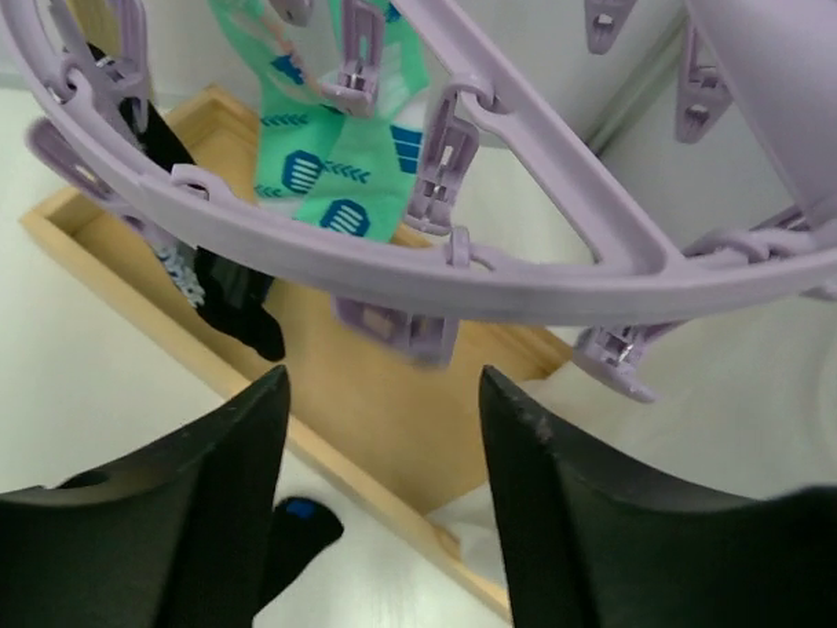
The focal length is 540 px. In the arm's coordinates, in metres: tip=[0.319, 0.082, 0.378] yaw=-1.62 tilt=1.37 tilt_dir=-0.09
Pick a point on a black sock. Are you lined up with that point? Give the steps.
Black sock: pixel (306, 528)
Going straight down, the gripper lands at: (301, 519)
Offset right in the image ≈ 0.004 m
Offset up in the image ≈ -0.007 m
Image right, in the arm's axes = (cos(yaw), sin(yaw)) = (cos(-1.62), sin(-1.62)) = (-0.049, -0.999)
Image up, in the arm's axes = (-sin(yaw), cos(yaw)) = (0.999, -0.049)
Move = offset right × image right + offset up × image up = 0.004 × (-0.049, -0.999) + (-0.007) × (0.999, -0.049) = (-0.007, -0.004) m
New position = tip + move = (0.319, 0.082) + (-0.007, -0.004) = (0.312, 0.078) m
Distance to move = √((-0.007)² + (-0.004)²) = 0.008 m
Lined up (within 0.02 m)? 0.008 < 0.02, so yes
